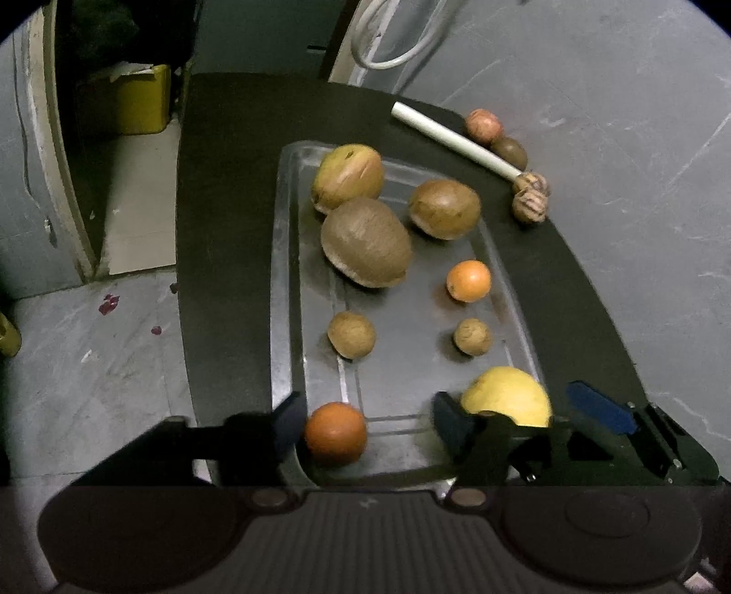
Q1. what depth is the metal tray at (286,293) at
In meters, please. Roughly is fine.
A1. 0.20 m or so.

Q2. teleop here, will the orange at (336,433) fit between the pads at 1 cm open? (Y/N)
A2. N

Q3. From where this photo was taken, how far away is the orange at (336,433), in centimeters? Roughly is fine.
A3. About 15 cm from the camera.

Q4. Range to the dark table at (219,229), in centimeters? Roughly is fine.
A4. It's about 22 cm away.

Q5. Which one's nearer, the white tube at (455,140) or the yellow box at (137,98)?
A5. The white tube is the nearer one.

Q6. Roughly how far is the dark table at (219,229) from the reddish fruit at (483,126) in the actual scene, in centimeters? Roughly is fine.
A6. ~43 cm

